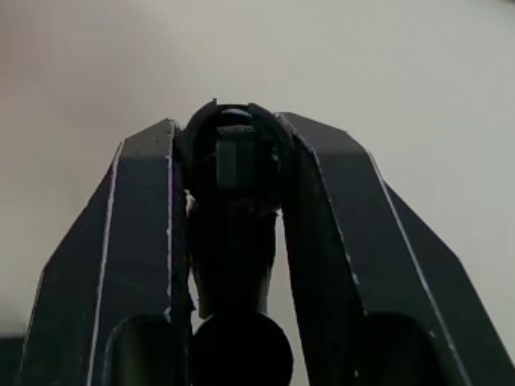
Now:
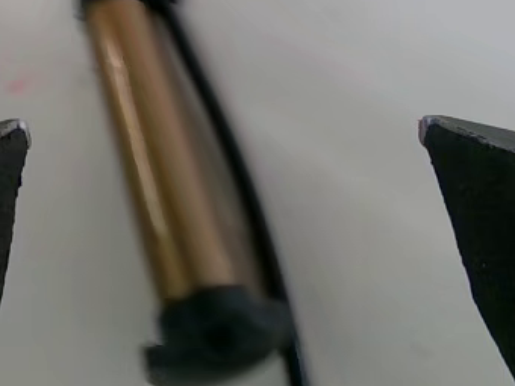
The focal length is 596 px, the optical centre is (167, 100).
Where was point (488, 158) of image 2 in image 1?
on the gripper
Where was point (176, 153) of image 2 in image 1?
out of view
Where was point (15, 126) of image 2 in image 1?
on the gripper
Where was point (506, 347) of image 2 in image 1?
on the gripper
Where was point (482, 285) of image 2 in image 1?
on the gripper
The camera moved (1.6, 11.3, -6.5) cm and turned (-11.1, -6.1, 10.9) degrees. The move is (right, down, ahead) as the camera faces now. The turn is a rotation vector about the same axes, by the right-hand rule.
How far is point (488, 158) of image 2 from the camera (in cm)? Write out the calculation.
In image 1: it moves with the camera, so can't triangulate
Depth by eye ≈ 8.2 cm
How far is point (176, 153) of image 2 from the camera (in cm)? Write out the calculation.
In image 1: out of view, so can't triangulate
Depth by eye ≈ 20.6 cm
